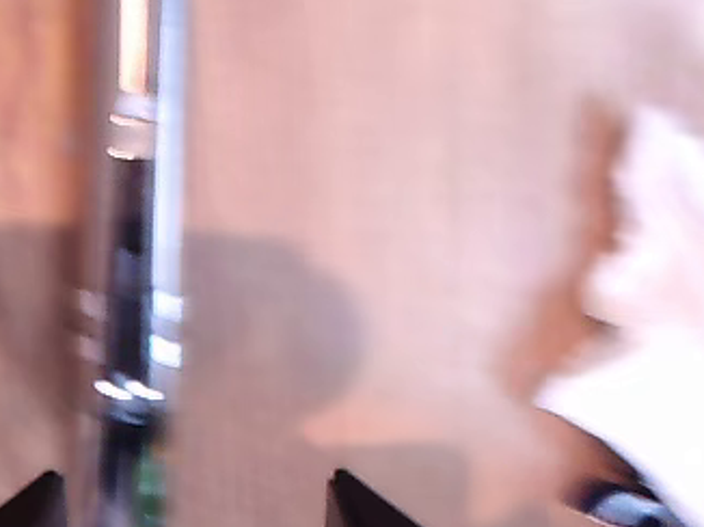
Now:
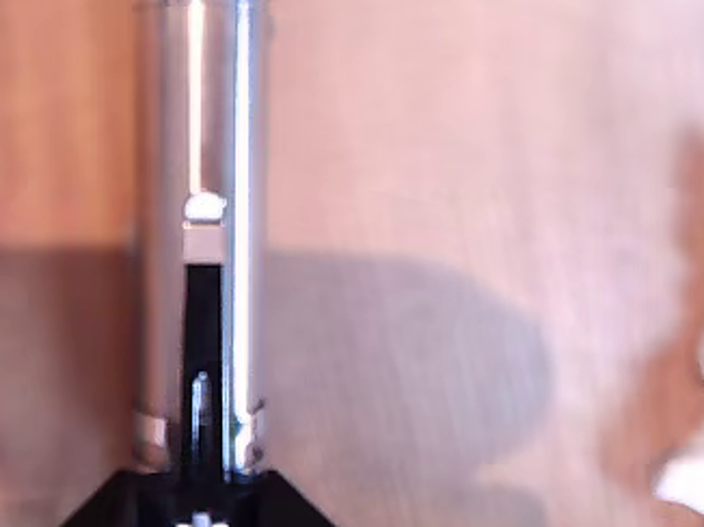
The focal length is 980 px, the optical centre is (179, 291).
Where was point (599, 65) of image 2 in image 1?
[523, 33]
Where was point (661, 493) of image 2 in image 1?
[539, 404]
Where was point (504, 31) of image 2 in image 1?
out of view
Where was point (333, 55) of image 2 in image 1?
out of view
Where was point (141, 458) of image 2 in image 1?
moved
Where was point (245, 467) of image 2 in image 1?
moved
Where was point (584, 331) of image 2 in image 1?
[491, 261]
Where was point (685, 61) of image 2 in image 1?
[591, 37]
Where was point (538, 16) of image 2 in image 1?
out of view
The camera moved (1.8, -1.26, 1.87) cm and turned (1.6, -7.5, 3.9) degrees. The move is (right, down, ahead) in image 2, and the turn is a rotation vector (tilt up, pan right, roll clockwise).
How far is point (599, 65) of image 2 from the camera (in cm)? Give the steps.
Match in image 1: (523, 33)
Lens distortion: small
Corrected for the turn = (523, 33) rotated by (-1.6, 7.5, -3.9) degrees = (653, 20)
Parallax in x = 653 − 599 = 54 px
Pixels from centre = 653 − 179 = 474 px
Depth = (focal length × move right − pixels from centre × move ahead) / parallax = (980 × 1.8 − 474 × 1.87) / 54 = (1764 − 886.38) / 54 = 877.62 / 54 = 16.3 cm
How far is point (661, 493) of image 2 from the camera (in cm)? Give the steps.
Match in image 1: (539, 404)
Lens distortion: small
Corrected for the turn = (539, 404) rotated by (-1.6, 7.5, -3.9) degrees = (703, 409)
Parallax in y = 409 − 493 = -84 px
Pixels from centre = 409 − 291 = 118 px
Depth = (focal length × move down − pixels from centre × move ahead) / parallax = (980 × (-1.26) − 118 × 1.87) / (-84) = (-1234.8 − 220.66) / (-84) = -1455.46 / (-84) = 17.3 cm
